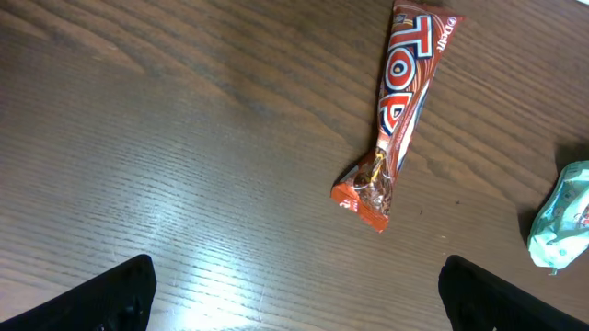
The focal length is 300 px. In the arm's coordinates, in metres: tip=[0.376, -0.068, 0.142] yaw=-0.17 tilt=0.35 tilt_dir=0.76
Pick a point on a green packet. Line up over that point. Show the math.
Green packet: at (559, 233)
Going straight down, the gripper lands at: (255, 175)
Gap right in the image ≈ 0.290 m
Gap up in the image ≈ -0.062 m
Image right, in the arm's axes = (cos(yaw), sin(yaw)) = (cos(-0.17), sin(-0.17)) = (0.986, -0.169)
Image up, in the arm's axes = (-sin(yaw), cos(yaw)) = (0.169, 0.986)
Move = gap right × image right + gap up × image up = 0.290 × (0.986, -0.169) + (-0.062) × (0.169, 0.986) = (0.275, -0.110) m
Target = tip + move = (0.376, -0.068) + (0.275, -0.110) = (0.651, -0.178) m
Length of the move = √(0.275² + (-0.110)²) = 0.296 m
Lined up already (within 0.02 m)? 0.296 ≥ 0.02, so no
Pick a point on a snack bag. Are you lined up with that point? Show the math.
Snack bag: at (424, 24)
Going straight down, the gripper lands at: (255, 175)
Gap right in the image ≈ 0.120 m
Gap up in the image ≈ 0.114 m
Image right, in the arm's axes = (cos(yaw), sin(yaw)) = (cos(-0.17), sin(-0.17)) = (0.986, -0.169)
Image up, in the arm's axes = (-sin(yaw), cos(yaw)) = (0.169, 0.986)
Move = gap right × image right + gap up × image up = 0.120 × (0.986, -0.169) + 0.114 × (0.169, 0.986) = (0.138, 0.092) m
Target = tip + move = (0.376, -0.068) + (0.138, 0.092) = (0.514, 0.024) m
Length of the move = √(0.138² + 0.092²) = 0.166 m
Lined up (within 0.02 m)? 0.166 ≥ 0.02, so no
